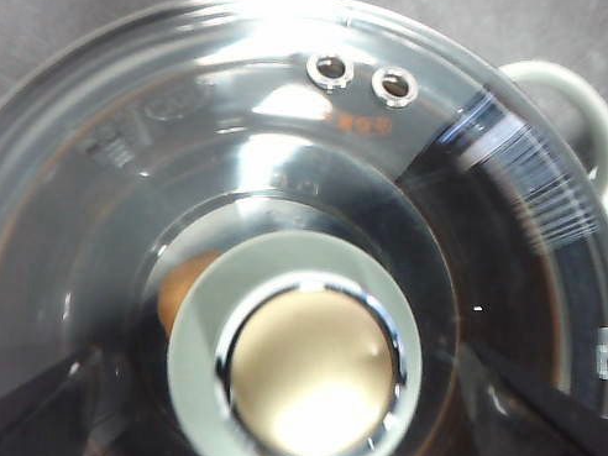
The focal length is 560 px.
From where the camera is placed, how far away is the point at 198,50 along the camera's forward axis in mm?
200

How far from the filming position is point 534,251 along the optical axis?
0.731 ft

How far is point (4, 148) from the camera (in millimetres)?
182

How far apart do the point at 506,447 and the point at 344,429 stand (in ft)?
0.124

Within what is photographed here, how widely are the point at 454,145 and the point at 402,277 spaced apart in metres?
0.095

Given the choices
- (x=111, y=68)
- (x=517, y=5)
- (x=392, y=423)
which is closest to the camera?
(x=392, y=423)

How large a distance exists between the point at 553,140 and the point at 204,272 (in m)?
0.137

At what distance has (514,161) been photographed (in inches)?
8.51

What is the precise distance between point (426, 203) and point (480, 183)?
0.045 metres

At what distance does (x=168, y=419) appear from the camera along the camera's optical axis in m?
0.272

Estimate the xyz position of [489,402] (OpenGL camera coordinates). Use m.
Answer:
(0.036, -0.034, -0.111)

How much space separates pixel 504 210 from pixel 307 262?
0.121 m

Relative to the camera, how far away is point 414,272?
0.970ft

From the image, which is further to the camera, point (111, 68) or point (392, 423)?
point (111, 68)

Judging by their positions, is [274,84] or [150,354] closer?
[274,84]

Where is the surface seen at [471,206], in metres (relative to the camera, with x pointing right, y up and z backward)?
(0.072, 0.009, -0.244)

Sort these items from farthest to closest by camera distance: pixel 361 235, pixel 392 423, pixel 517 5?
pixel 517 5 > pixel 361 235 > pixel 392 423

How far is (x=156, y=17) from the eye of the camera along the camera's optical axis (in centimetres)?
18.8

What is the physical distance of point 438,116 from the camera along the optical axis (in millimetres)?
215

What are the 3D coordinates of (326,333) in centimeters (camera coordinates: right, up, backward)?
(0.5, -2.5, -13.3)

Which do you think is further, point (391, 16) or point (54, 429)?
point (391, 16)

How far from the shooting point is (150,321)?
0.904 ft
